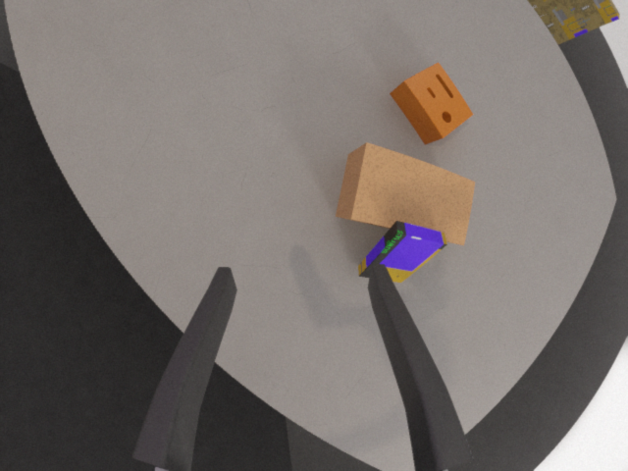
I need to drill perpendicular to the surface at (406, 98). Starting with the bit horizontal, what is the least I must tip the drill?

0 degrees

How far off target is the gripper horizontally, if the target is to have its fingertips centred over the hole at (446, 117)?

208mm

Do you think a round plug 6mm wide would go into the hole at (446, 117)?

Yes

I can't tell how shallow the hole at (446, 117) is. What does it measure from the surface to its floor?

11mm

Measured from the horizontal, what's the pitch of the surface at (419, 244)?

50 degrees

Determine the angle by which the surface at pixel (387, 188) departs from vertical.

90 degrees

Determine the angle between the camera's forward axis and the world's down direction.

11 degrees

